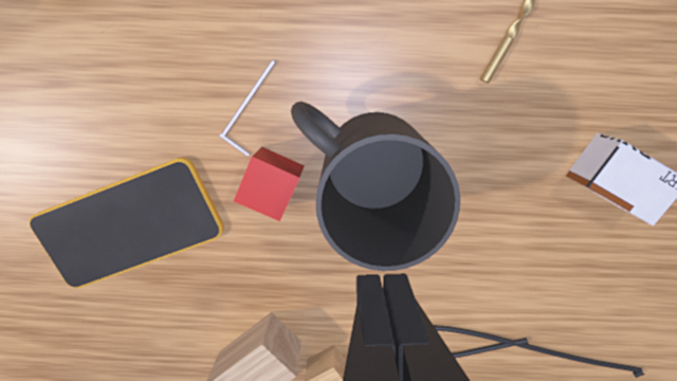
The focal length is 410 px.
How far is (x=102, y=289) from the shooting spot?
372mm

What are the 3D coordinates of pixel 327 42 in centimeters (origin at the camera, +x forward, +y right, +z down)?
(30.6, -0.8, -11.0)

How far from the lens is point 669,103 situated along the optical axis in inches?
12.38

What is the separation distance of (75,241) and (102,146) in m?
0.087

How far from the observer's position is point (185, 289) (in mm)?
370

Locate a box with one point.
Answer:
[625, 178]

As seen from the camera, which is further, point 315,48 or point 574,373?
point 574,373

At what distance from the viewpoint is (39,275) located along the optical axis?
1.209 ft

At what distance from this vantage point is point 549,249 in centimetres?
35.2

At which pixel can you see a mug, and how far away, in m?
(380, 188), 0.335 m

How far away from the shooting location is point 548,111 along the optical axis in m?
0.318

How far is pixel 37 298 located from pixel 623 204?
500 millimetres

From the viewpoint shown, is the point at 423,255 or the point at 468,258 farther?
the point at 468,258

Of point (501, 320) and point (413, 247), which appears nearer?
point (413, 247)

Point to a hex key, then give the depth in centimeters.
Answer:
(242,108), 31.8 centimeters

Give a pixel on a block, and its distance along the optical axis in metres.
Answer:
[269, 183], 0.300 metres

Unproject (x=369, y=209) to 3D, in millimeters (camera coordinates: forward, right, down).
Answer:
(337, 26, 15)

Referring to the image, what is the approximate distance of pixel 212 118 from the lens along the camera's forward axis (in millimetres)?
324

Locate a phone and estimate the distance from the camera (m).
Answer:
(128, 223), 0.343 m

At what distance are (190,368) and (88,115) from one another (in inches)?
9.76

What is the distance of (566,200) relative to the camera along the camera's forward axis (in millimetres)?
339

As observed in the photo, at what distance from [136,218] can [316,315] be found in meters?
0.177
